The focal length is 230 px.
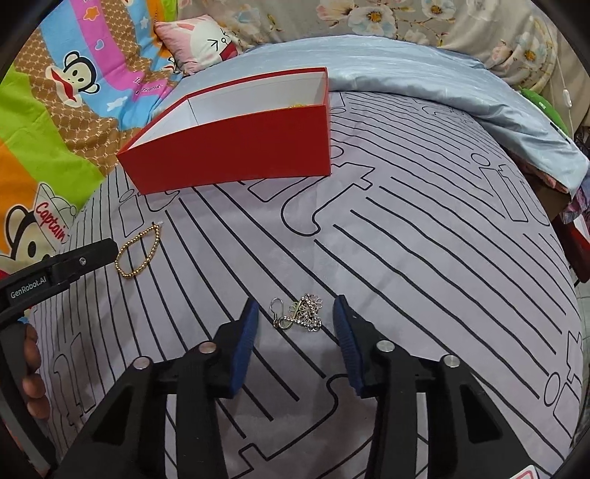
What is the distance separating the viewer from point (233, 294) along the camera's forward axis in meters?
0.14

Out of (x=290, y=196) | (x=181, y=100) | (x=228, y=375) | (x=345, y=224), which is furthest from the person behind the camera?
(x=181, y=100)

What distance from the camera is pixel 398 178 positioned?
17.7 cm

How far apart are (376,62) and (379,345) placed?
59.5 centimetres

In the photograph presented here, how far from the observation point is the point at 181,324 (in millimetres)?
132

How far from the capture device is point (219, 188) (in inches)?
7.98

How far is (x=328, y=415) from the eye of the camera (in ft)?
0.30

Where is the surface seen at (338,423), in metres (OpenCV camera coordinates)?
(0.021, 0.087, 0.088)

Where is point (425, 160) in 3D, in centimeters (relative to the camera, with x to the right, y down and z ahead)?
(12.6, -8.5, 18.6)

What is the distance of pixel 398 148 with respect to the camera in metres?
0.20

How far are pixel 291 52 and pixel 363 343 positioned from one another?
849 millimetres

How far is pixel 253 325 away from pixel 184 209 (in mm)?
144

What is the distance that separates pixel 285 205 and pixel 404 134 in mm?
170

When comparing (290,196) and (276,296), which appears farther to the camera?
(290,196)

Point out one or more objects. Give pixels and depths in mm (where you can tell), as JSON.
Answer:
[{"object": "box", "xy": [236, 147], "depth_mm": 172}, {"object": "gold bracelet", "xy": [138, 252]}, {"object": "mat", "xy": [442, 276], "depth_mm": 122}]

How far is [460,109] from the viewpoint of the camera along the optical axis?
0.28m

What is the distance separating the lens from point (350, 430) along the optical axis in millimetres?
84

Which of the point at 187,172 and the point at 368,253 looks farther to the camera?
the point at 187,172
